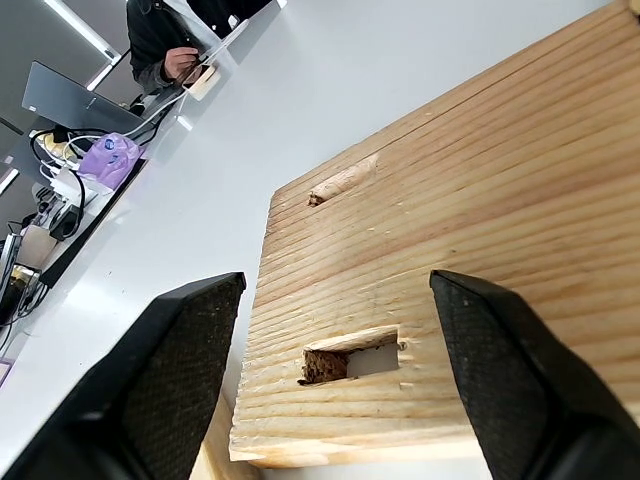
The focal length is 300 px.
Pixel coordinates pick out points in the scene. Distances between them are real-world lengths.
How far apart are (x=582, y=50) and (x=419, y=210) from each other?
8.9 cm

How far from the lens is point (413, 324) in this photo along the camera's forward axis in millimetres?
99

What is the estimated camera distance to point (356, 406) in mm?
96

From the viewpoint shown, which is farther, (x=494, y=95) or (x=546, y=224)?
(x=494, y=95)

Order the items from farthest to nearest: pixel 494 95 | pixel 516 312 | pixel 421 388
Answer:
1. pixel 494 95
2. pixel 421 388
3. pixel 516 312

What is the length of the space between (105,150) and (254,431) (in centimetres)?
72.5

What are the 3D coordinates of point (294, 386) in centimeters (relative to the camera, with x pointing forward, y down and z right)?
(11.3, 4.8, -1.3)

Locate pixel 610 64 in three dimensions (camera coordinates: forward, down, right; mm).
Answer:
(106, -70, 101)

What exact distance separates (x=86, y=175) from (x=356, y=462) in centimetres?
77.8

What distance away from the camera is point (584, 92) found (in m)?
0.107

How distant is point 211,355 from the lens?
3.06 inches

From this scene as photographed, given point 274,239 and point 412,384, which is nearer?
point 412,384

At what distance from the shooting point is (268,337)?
134mm

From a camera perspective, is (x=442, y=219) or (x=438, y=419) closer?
(x=438, y=419)

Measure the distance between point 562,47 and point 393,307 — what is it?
5.05 inches

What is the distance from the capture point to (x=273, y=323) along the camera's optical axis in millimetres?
137

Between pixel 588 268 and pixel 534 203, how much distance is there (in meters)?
0.026

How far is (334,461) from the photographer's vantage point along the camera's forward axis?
10.5cm

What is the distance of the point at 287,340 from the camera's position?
0.127 metres

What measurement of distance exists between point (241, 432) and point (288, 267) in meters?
0.072

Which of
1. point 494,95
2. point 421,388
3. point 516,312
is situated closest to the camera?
point 516,312

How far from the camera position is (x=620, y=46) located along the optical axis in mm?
108

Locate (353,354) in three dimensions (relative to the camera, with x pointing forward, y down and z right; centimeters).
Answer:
(11.9, 3.8, 1.0)
